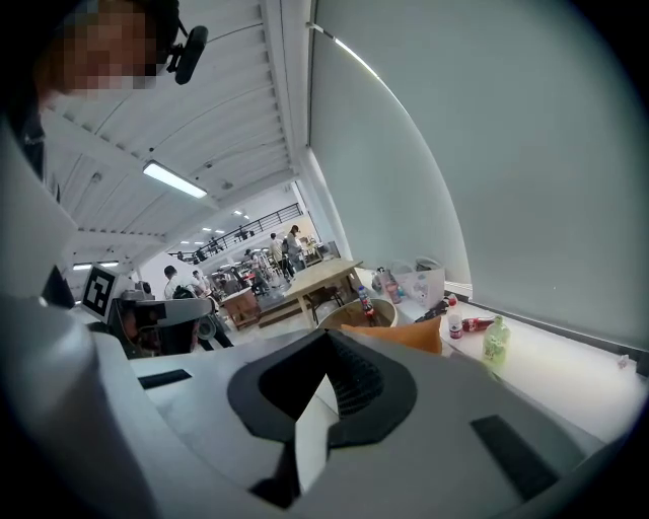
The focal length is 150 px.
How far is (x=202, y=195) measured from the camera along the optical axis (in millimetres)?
2035

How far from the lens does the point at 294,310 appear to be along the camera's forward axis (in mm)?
2822

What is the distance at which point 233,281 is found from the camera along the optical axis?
3642 mm

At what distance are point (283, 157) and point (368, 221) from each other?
2383 mm

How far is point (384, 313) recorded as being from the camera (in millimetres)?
1090

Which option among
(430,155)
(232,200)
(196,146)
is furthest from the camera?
(232,200)

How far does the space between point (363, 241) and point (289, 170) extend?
8.430 ft

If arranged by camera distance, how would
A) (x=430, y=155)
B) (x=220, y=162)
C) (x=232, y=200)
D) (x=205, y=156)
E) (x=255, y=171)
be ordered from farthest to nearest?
(x=232, y=200) > (x=255, y=171) > (x=220, y=162) > (x=205, y=156) > (x=430, y=155)

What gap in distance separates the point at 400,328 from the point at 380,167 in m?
0.95

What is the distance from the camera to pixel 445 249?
69.7cm

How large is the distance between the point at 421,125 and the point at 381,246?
1045mm

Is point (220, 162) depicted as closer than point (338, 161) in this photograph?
No

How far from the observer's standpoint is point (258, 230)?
15.054 ft

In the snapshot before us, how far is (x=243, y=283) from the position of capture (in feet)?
12.67

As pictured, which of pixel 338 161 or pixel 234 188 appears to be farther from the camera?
pixel 234 188

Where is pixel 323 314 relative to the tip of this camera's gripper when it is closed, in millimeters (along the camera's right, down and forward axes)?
(7, 883, 2239)

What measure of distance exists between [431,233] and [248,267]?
15.910 feet

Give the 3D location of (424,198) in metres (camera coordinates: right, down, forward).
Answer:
(0.523, -0.300, 0.693)

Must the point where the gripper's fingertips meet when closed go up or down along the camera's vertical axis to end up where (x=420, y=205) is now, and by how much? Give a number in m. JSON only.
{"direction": "up", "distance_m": 0.330}

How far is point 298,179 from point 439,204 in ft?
11.32

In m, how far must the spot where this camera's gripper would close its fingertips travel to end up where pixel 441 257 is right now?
0.93

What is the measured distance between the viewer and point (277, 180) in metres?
3.18

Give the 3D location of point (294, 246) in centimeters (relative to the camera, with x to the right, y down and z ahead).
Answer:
(-75.0, -22.8, 388.4)

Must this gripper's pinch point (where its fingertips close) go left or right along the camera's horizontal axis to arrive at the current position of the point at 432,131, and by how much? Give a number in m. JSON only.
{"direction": "right", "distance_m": 0.446}

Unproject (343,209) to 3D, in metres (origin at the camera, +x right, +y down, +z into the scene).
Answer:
(0.253, -0.611, 1.968)

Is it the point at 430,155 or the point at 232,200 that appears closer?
the point at 430,155

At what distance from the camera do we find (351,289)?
8.833 ft
